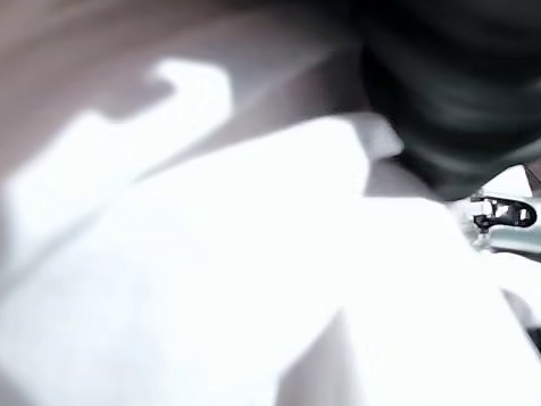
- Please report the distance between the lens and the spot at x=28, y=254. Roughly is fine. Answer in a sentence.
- The picture puts the spot at x=28, y=254 at a depth of 7 cm.
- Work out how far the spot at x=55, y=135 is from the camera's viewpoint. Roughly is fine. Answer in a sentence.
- Looking through the camera, the spot at x=55, y=135 is about 8 cm away.
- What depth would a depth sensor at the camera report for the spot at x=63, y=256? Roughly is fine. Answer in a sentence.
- The camera's distance to the spot at x=63, y=256 comes out to 7 cm.
